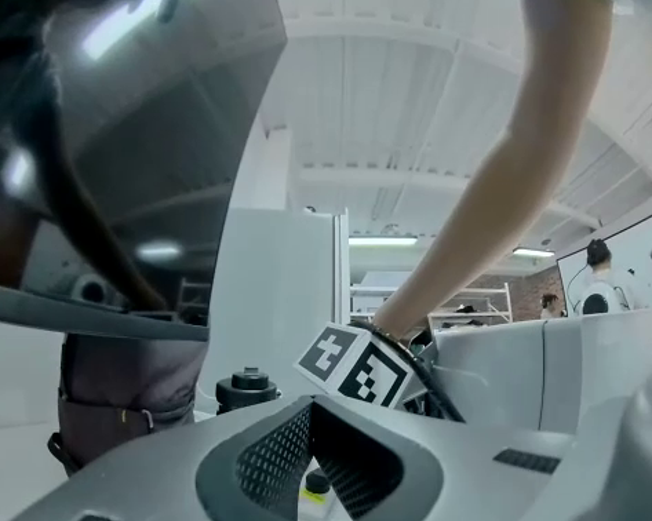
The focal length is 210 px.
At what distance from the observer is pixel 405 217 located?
327.0 cm

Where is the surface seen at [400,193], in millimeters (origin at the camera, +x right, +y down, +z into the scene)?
(959, -876, 2640)

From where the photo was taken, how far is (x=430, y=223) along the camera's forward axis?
3.427 meters

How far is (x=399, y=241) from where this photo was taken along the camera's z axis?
3.111m

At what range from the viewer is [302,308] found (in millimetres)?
685

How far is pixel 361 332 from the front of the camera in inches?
6.80

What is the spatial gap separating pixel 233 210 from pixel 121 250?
74.7 cm

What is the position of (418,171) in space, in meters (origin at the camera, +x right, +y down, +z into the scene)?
(1.092, -1.071, 2.354)

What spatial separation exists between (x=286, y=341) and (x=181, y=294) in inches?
21.69

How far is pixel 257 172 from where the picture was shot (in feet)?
5.089

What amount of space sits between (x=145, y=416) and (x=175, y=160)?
0.285 metres

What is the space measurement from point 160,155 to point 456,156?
2772 millimetres

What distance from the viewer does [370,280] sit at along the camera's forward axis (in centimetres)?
427.7

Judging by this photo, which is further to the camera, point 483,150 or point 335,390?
point 483,150

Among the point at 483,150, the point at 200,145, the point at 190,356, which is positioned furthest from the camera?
the point at 483,150

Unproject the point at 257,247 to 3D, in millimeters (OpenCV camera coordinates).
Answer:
(-247, -51, 732)

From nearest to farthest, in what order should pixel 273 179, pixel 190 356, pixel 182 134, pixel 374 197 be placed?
pixel 182 134 < pixel 190 356 < pixel 273 179 < pixel 374 197

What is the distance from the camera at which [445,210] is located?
3.013m

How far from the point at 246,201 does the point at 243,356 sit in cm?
103.6

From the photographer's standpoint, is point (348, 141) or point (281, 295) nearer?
point (281, 295)

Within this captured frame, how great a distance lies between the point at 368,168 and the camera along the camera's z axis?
2371 millimetres

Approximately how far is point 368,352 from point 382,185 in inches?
99.31

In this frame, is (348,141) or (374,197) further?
(374,197)
